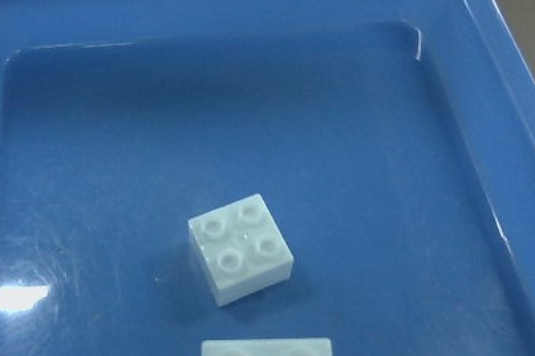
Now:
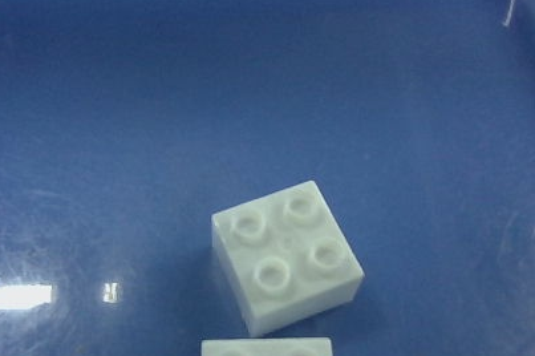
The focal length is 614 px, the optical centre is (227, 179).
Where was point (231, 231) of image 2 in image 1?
[201, 232]
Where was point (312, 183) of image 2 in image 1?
[258, 196]
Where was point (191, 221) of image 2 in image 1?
[173, 224]
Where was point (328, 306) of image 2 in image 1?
[271, 281]
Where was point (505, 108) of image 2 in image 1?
[406, 132]
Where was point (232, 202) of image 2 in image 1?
[202, 210]
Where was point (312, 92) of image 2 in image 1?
[262, 124]
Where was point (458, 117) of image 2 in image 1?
[371, 140]
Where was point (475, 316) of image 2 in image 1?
[376, 286]
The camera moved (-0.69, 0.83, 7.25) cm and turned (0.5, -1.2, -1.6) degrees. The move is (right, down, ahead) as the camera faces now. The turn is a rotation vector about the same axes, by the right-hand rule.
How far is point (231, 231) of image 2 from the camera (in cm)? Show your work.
Match in image 1: (201, 232)
Lens distortion: small
With the camera's turn undone = (201, 232) rotated by (-0.5, 1.2, 1.6) degrees = (212, 237)
Disparity in x = 212 - 231 = -19 px
Pixels from centre = 212 - 227 = -15 px
Depth = (focal length * move right - pixels from centre * move ahead) / disparity = (614 * (-0.69) - (-15) * 7.25) / (-19) = (-423.66 - (-108.75)) / (-19) = -314.91 / (-19) = 16.6 cm
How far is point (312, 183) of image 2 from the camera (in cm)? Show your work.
Match in image 1: (258, 196)
Lens distortion: small
With the camera's turn undone = (258, 196) rotated by (-0.5, 1.2, 1.6) degrees = (270, 202)
Disparity in x = 270 - 312 = -42 px
Pixels from centre = 270 - 227 = 43 px
Depth = (focal length * move right - pixels from centre * move ahead) / disparity = (614 * (-0.69) - 43 * 7.25) / (-42) = (-423.66 - 311.75) / (-42) = -735.41 / (-42) = 17.5 cm
